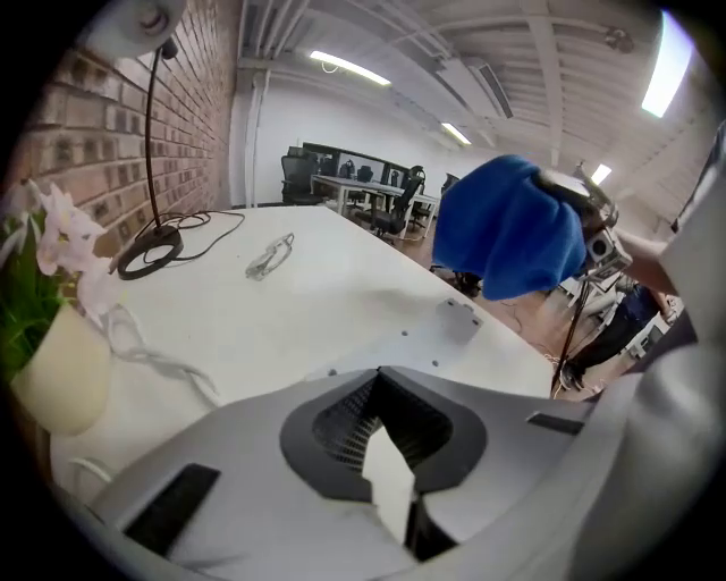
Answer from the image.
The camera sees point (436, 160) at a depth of 4.45 m.
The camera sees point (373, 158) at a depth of 3.63 m.
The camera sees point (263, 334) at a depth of 0.15 m.
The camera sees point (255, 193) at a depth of 2.59 m.
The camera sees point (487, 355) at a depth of 0.18 m.
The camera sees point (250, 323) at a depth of 0.15 m.
